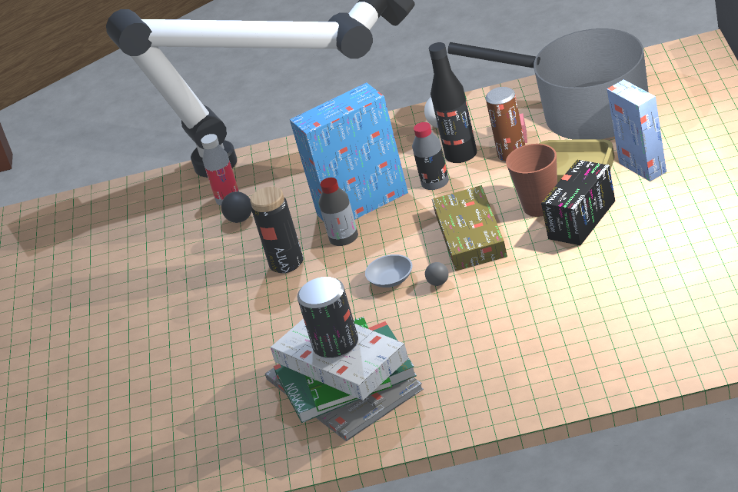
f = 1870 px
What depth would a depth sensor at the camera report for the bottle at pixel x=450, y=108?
3.33 meters
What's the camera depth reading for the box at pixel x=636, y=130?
3.18 meters
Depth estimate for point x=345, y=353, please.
2.90 meters
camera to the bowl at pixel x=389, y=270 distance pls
3.18 meters
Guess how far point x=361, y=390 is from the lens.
2.85 meters
